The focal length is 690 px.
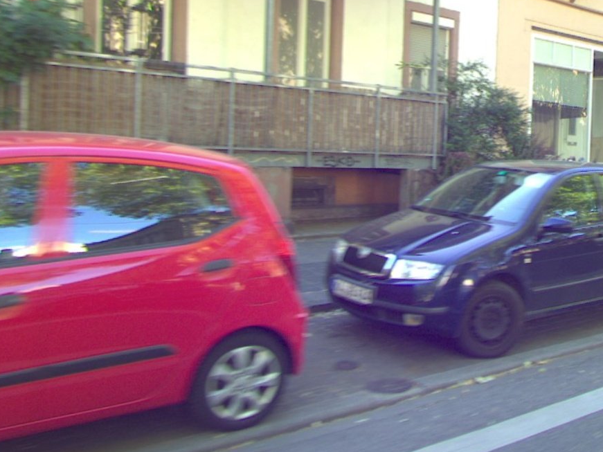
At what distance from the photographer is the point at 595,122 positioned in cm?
1649

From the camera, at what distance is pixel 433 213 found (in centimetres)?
577

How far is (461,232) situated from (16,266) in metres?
3.11

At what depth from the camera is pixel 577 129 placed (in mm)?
16301

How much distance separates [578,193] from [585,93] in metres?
9.90

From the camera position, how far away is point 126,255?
362cm

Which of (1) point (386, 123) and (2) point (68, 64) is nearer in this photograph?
(2) point (68, 64)

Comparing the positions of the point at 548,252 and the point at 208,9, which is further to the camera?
the point at 208,9

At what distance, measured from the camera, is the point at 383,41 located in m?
11.9

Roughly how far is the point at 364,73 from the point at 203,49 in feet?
9.36

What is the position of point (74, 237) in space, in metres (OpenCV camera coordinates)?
(-1.05, 0.04, 3.53)

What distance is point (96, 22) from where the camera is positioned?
31.2ft

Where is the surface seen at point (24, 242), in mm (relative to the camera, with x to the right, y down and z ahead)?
(-1207, 58, 3367)

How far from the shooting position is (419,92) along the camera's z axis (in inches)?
439

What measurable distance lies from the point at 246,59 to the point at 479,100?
195 inches

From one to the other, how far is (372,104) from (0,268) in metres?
7.39

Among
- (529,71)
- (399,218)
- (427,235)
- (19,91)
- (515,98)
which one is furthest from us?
(529,71)

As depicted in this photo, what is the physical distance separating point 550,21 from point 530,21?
2.13ft

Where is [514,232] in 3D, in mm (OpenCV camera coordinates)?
(1659, 58, 5194)

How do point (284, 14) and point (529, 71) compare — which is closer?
point (284, 14)

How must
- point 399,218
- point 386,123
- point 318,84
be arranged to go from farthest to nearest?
point 386,123 > point 318,84 > point 399,218

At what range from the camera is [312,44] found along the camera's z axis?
11359 millimetres

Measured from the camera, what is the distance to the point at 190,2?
10150mm
